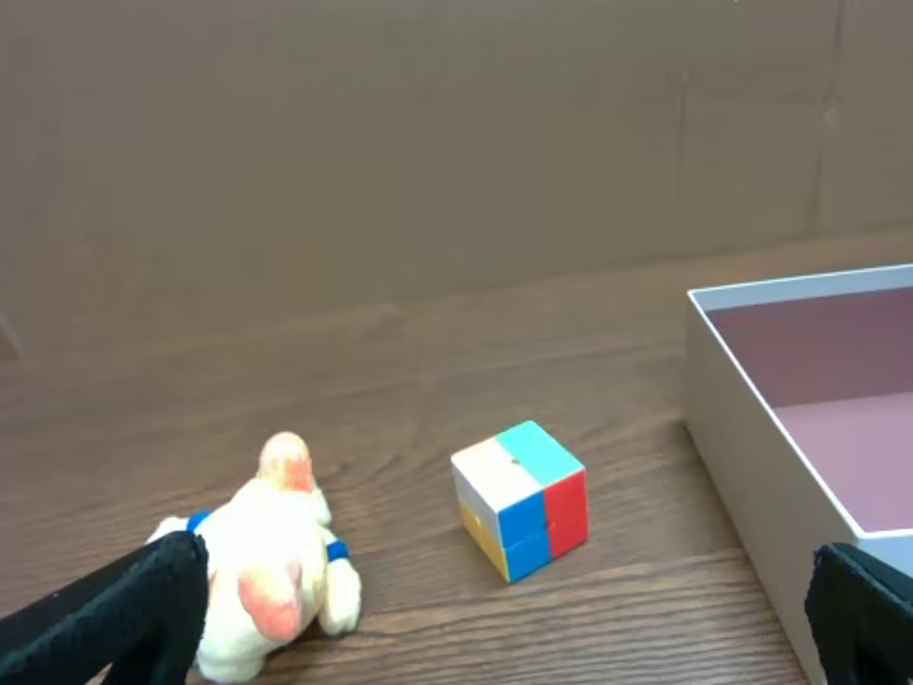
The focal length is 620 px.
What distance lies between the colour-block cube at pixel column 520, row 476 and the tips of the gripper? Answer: 7.8 in
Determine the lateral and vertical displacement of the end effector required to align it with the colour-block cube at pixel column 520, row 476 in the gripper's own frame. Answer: right 0.2 in / down 4.4 in
